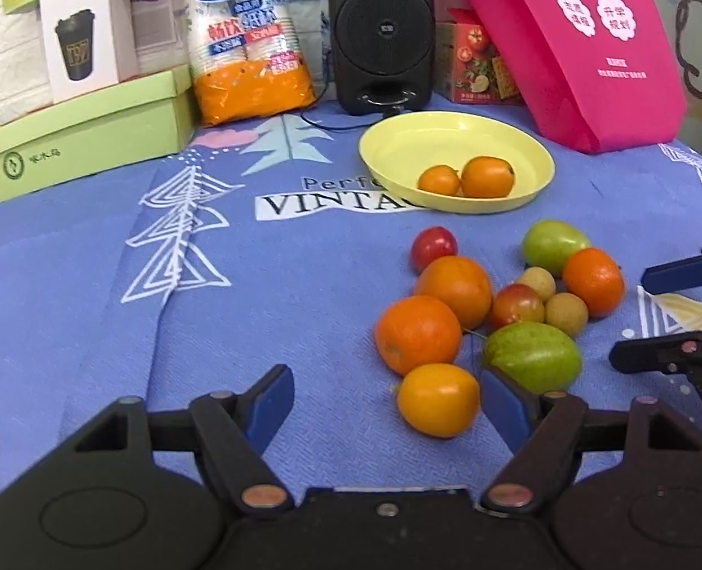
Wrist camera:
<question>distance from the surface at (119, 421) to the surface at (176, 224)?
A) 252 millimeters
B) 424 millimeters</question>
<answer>A</answer>
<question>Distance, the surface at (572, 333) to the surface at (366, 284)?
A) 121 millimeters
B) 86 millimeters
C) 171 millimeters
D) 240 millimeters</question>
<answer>A</answer>
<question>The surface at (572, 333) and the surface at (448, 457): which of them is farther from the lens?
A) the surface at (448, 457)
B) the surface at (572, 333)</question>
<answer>B</answer>
